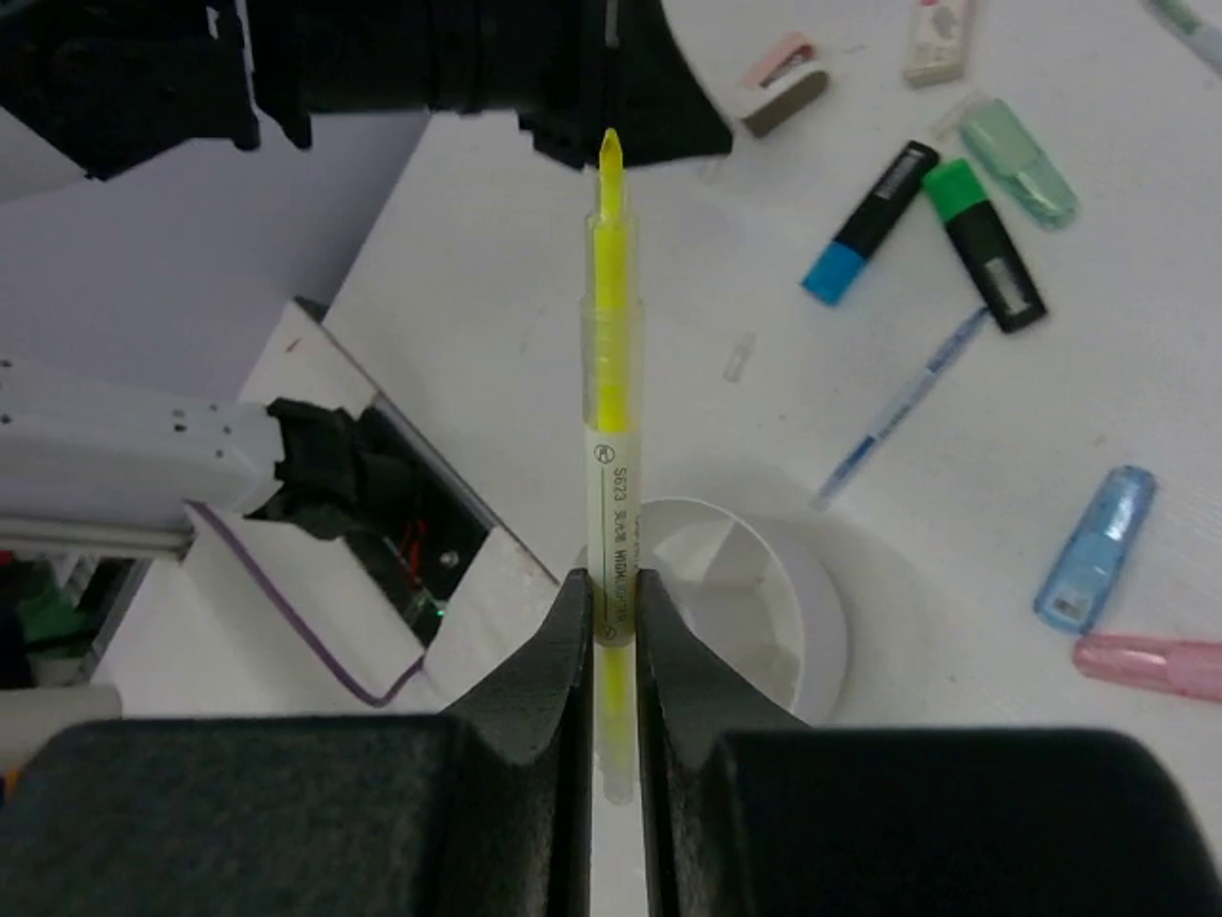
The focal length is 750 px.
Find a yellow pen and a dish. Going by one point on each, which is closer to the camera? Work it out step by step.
Yellow pen: pixel (608, 383), depth ~ 12.0 cm
Dish: pixel (812, 612), depth ~ 36.6 cm
Compare the depths: 12.0 < 36.6
Answer: yellow pen
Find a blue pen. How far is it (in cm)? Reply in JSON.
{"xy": [907, 409], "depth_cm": 42.9}
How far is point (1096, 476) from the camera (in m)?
0.372
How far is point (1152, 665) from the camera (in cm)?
33.9
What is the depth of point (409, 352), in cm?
68.1
